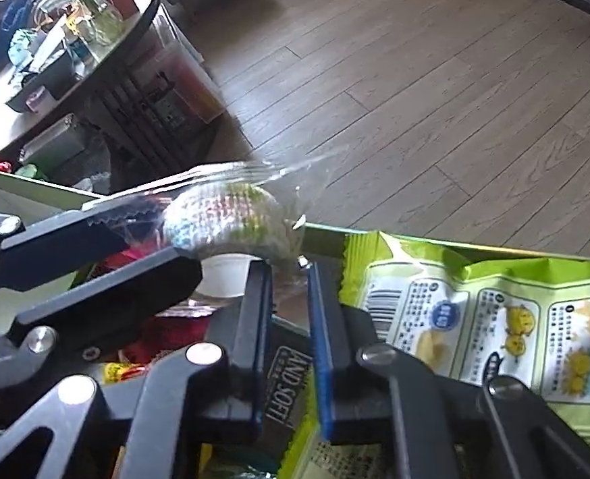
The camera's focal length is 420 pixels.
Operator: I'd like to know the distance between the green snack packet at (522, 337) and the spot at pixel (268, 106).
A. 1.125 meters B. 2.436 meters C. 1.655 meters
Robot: A
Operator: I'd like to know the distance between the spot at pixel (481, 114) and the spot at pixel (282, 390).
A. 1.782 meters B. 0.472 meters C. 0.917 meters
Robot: C
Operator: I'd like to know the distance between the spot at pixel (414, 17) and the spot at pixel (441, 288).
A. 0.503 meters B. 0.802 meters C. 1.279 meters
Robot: C
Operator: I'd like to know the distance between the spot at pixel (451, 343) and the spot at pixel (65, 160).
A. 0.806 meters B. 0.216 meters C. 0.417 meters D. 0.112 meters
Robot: A
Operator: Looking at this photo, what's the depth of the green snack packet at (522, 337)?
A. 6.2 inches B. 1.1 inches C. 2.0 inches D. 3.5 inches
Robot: D
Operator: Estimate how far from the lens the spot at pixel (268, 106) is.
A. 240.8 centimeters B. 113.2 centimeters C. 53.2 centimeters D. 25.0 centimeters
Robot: B
